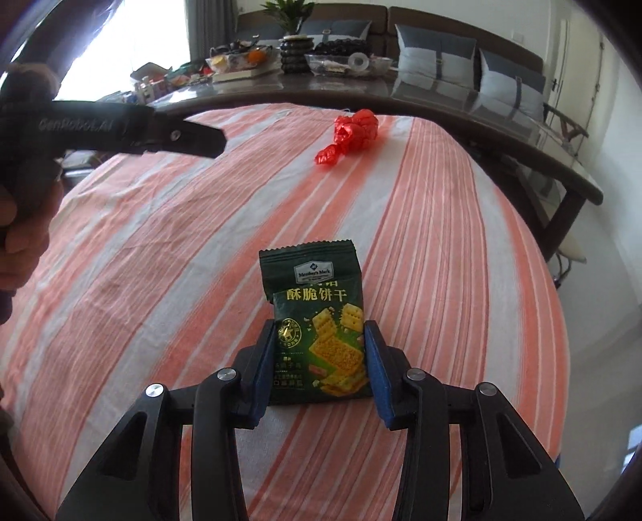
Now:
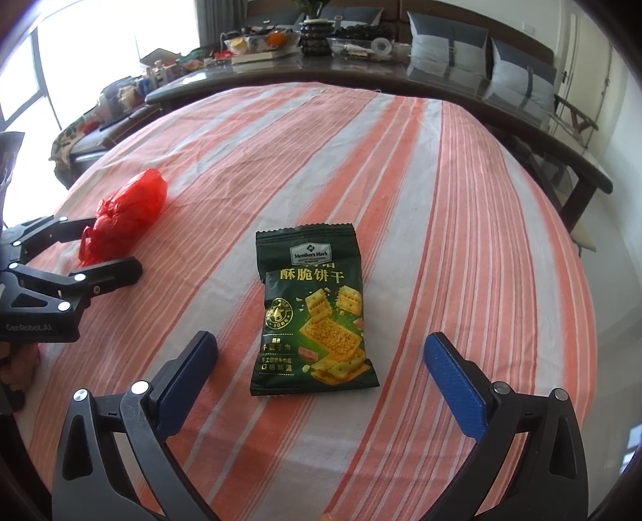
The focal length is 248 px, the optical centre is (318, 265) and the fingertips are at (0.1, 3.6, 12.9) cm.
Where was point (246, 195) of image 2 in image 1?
[186, 238]
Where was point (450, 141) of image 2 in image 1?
[412, 164]
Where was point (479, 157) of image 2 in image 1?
[443, 181]
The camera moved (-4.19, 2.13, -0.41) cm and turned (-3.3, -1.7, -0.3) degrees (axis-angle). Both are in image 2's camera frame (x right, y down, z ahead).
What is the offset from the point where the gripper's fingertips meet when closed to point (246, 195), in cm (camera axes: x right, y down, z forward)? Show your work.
In image 1: (186, 238)
Lens distortion: too large to triangulate
Estimated depth ≈ 17.1 cm
Right of the camera ≈ -5.3 cm
Down from the camera ≈ -5.1 cm
Offset = (right, down, depth) - fingertips = (-5.3, -5.1, 17.1) - (0.1, 3.6, 12.9) = (-5.4, -8.7, 4.2) cm
Between the fingers? no
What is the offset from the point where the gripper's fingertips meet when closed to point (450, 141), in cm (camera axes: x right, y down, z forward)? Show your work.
In image 1: (412, 164)
Lens distortion: too large to triangulate
Estimated depth ≈ 21.9 cm
Right of the camera ≈ 14.4 cm
Down from the camera ≈ -13.6 cm
Offset = (right, down, depth) - fingertips = (14.4, -13.6, 21.9) - (0.1, 3.6, 12.9) = (14.3, -17.2, 9.0) cm
Between the fingers? no
